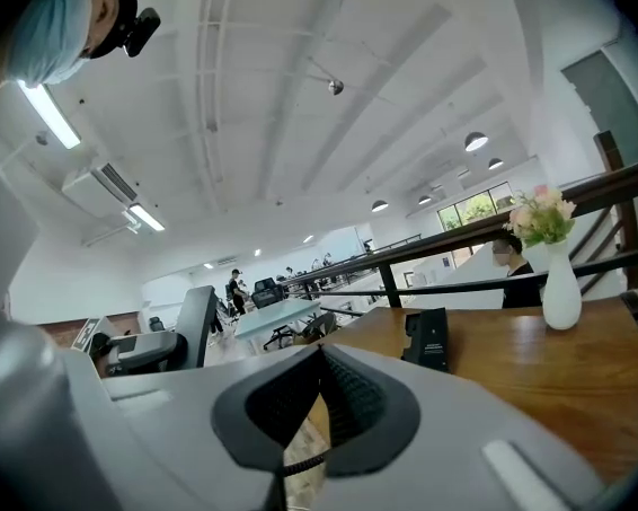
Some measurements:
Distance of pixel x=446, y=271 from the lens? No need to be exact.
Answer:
about 6.6m
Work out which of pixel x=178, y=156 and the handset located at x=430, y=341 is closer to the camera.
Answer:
the handset located at x=430, y=341
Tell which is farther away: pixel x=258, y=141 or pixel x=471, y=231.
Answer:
pixel x=258, y=141
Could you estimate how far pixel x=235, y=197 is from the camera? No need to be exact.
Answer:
about 4.6m
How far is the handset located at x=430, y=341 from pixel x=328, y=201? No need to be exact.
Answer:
about 5.8m
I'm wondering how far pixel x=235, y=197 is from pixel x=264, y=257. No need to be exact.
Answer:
about 2.1m
